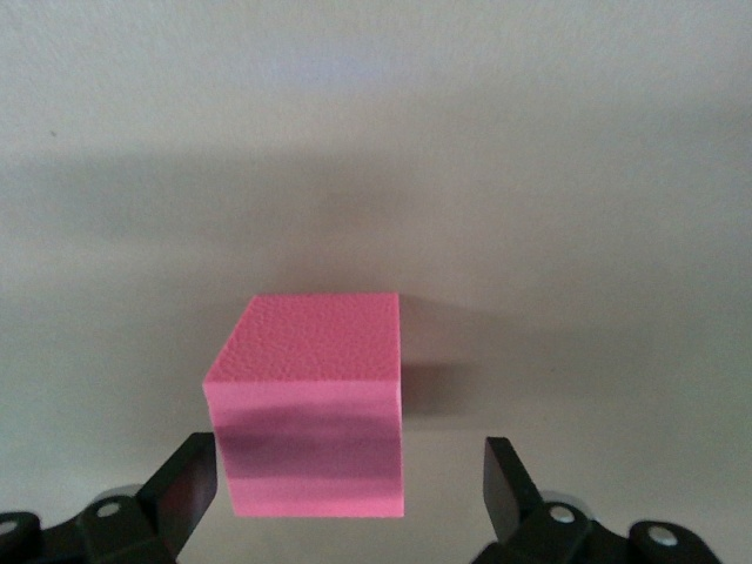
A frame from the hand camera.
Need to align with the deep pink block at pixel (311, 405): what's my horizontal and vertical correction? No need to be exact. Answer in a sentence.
To line the gripper up with the deep pink block at pixel (311, 405), it should move 9 millimeters to the left and 31 millimeters up.
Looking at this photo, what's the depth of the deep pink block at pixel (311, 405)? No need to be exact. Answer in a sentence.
By my estimate, the deep pink block at pixel (311, 405) is 130 millimeters from the camera.
